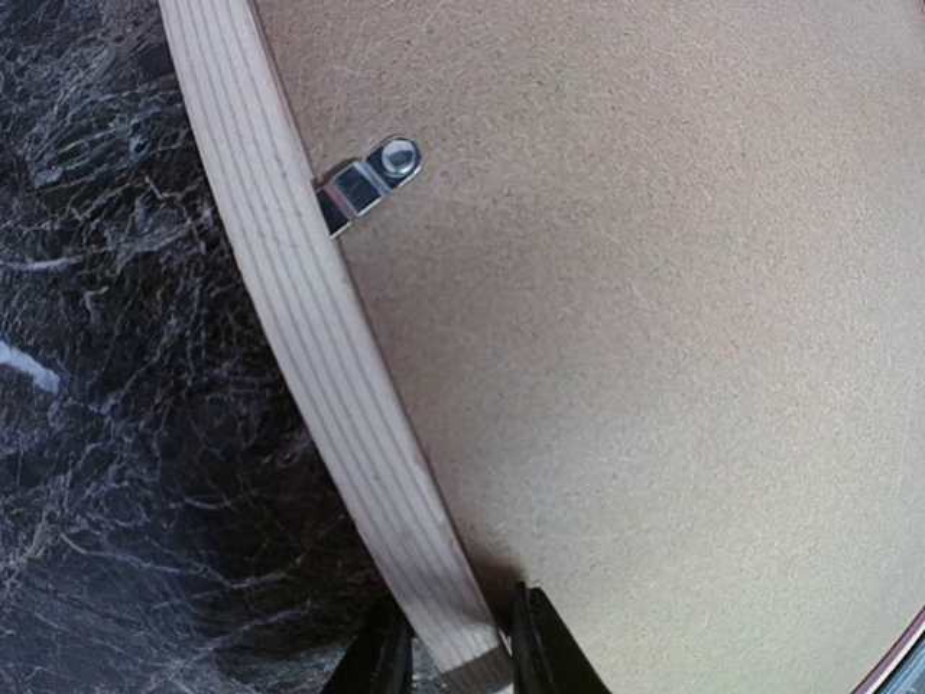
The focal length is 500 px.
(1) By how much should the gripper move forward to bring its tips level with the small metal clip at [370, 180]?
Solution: roughly 2.8 centimeters
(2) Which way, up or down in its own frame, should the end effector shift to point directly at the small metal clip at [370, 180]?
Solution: up
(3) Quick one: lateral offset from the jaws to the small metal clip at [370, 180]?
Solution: 1.7 centimeters left
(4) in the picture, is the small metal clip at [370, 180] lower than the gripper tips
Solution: no
